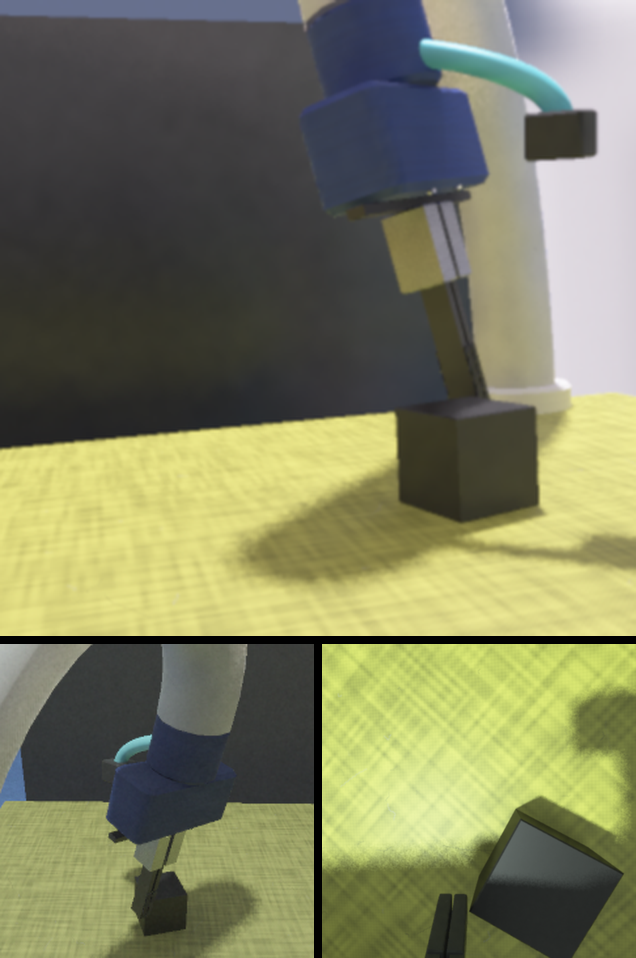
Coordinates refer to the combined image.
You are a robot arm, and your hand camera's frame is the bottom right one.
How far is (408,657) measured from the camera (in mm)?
168

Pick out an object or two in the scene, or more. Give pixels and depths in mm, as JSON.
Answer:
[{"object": "cube", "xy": [543, 887], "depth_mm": 118}]

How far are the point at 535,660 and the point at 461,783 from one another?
0.290 feet

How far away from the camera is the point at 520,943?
0.567 feet

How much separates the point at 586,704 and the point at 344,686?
15.8cm

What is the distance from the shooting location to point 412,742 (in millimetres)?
172

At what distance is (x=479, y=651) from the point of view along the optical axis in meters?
0.164

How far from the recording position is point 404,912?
0.179 metres

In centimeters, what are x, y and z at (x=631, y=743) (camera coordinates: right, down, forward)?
(9.2, -3.4, 15.9)

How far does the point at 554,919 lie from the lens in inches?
4.67

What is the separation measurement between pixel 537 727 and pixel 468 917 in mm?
132

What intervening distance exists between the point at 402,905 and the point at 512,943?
79mm

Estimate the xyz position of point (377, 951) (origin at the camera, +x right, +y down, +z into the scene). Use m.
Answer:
(-0.072, 0.107, 0.183)

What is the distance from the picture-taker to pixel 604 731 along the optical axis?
160mm

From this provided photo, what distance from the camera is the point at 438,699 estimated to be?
168 millimetres
